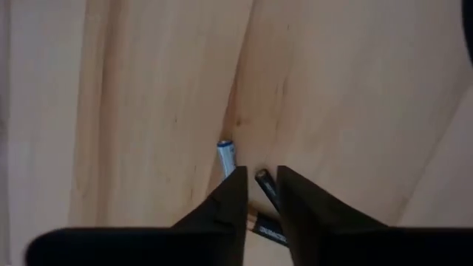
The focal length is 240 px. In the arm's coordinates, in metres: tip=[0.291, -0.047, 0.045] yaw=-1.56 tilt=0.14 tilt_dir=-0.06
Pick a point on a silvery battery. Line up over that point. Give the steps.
Silvery battery: pixel (225, 147)
Where the gripper would land: (253, 149)
Offset right in the picture ≈ -0.017 m
Offset up in the picture ≈ 0.003 m
Picture right, in the arm's axes = (cos(yaw), sin(yaw)) = (cos(-1.56), sin(-1.56)) = (0.011, -1.000)
Picture up, in the arm's axes = (-sin(yaw), cos(yaw)) = (1.000, 0.011)
Move = offset right × picture right + offset up × picture up = -0.017 × (0.011, -1.000) + 0.003 × (1.000, 0.011) = (0.003, 0.017) m
Goal = tip + move = (0.291, -0.047) + (0.003, 0.017) = (0.294, -0.030) m
Distance to move = √(0.003² + 0.017²) = 0.017 m
Lined up to begin with (within 0.02 m)? 0.017 < 0.02, so yes
